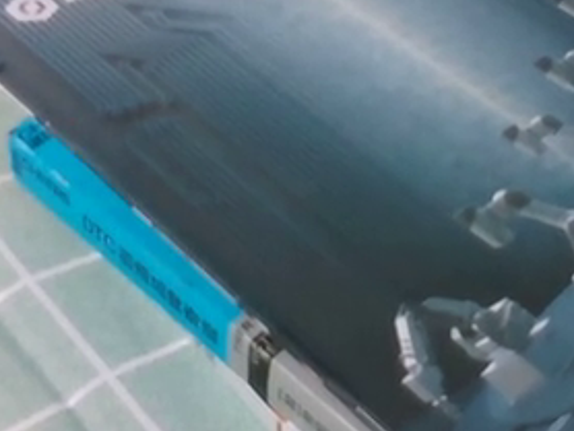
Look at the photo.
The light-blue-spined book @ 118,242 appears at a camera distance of 423mm.
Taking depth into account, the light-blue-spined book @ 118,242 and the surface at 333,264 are 86mm apart.
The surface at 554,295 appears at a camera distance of 361mm.
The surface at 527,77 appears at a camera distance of 436mm.
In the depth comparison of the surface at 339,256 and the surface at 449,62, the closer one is the surface at 339,256.
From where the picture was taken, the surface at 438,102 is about 427mm away.
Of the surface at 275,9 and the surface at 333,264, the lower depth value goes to the surface at 333,264.
